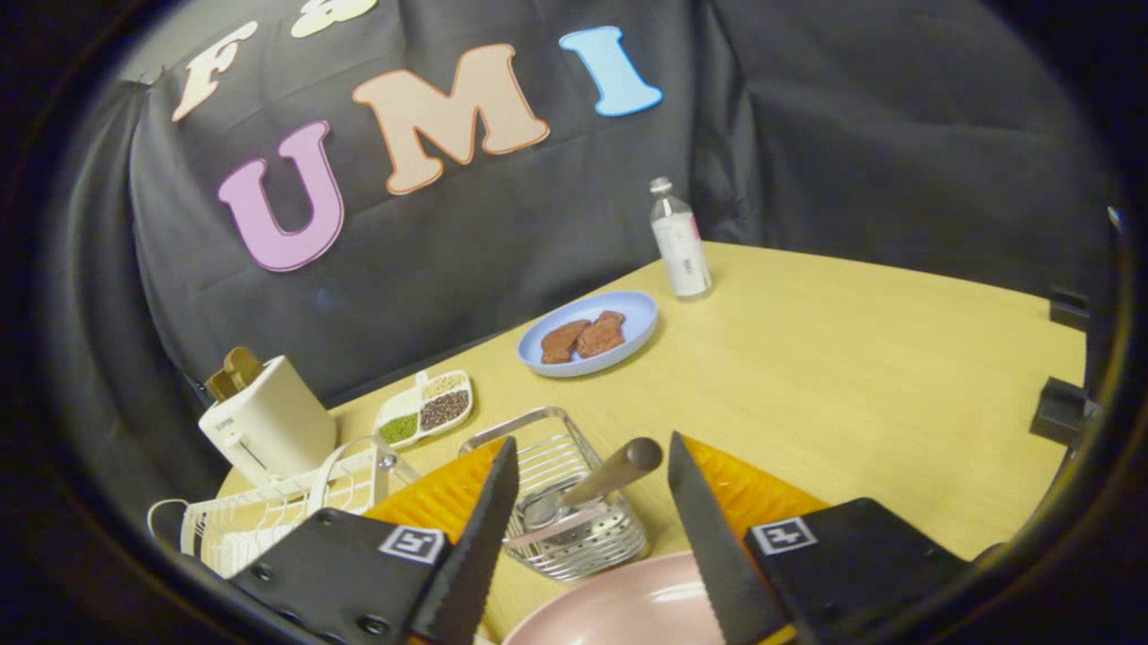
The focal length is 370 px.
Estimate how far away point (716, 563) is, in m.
0.071
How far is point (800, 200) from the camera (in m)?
0.911
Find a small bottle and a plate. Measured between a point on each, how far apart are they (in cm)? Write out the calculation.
Small bottle: at (674, 224), depth ~ 50.4 cm
Plate: at (629, 302), depth ~ 57.9 cm
Difference in the image plane ~ 14.1 cm
Depth difference = 57.9 - 50.4 = 7.5 cm
Straight-line distance = sqrt(difference in the image plane**2 + depth difference**2) = sqrt(14.1**2 + 7.5**2) = 16.0 cm
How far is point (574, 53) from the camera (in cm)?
68.5
